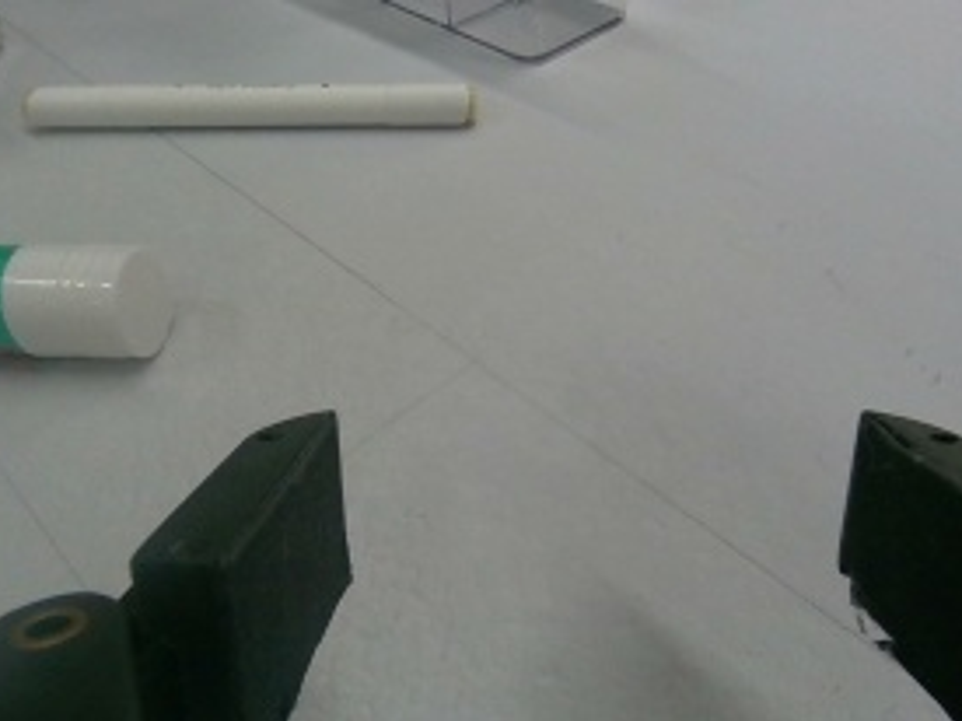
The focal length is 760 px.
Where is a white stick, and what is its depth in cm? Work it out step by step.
Pixel: (113, 106)
Endpoints: (26, 106), (474, 106)
Size in the image = 474 - 26 = 448 px
Actual size ~ 14.5 cm
Distance from the camera = focal length * actual size / size in the image = 760 * 14.5 / 448 = 24.6 cm
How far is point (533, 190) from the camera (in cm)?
22.3
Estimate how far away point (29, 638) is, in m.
0.063
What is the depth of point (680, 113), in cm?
25.0
